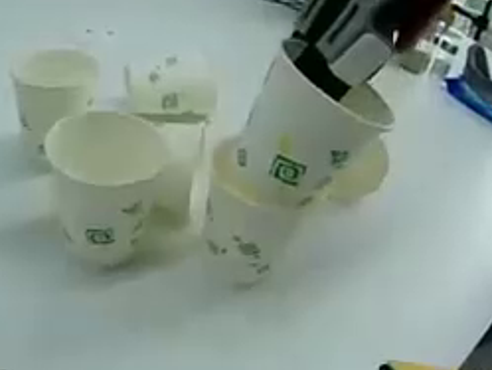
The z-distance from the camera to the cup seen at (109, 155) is 25.7 centimeters.
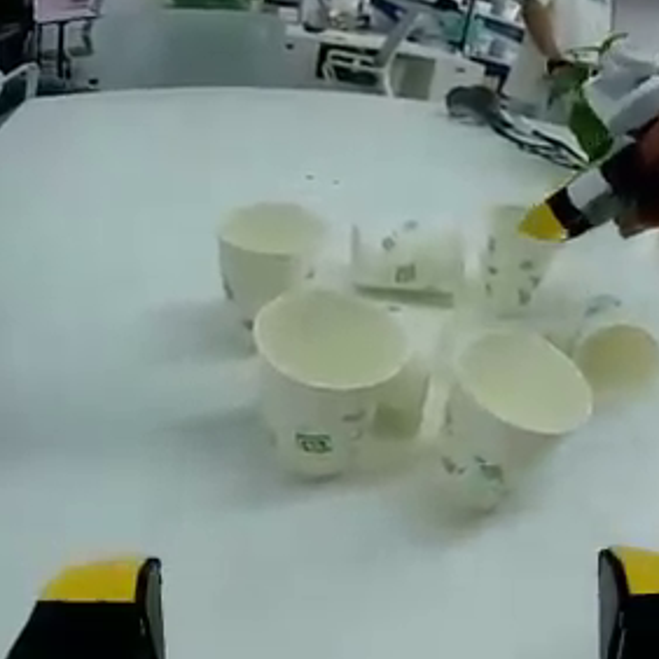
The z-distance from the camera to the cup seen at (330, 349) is 23.8 centimeters.
